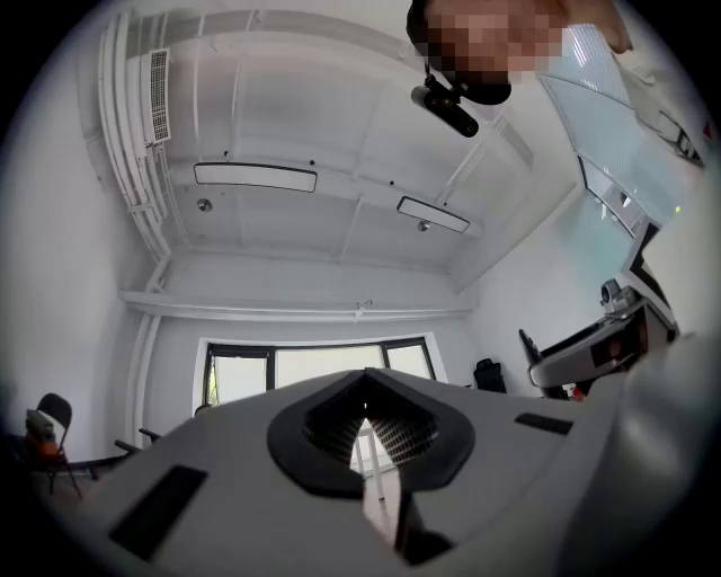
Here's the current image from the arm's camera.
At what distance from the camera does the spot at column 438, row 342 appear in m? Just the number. 2.82
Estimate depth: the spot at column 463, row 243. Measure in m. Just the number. 3.33
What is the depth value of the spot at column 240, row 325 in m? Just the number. 1.89
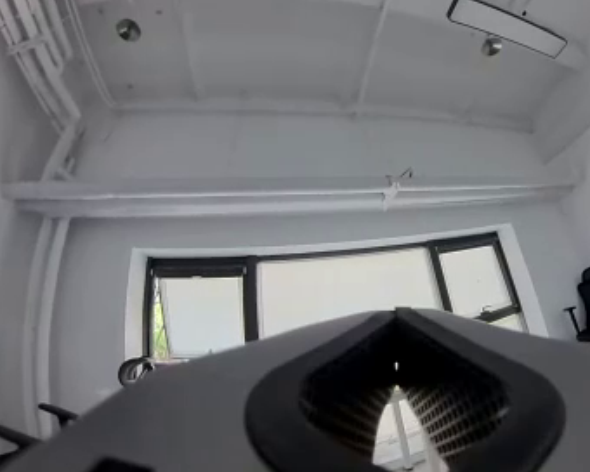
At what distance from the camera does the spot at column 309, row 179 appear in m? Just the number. 1.76
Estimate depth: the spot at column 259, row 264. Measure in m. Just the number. 2.44
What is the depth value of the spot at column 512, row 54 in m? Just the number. 1.63
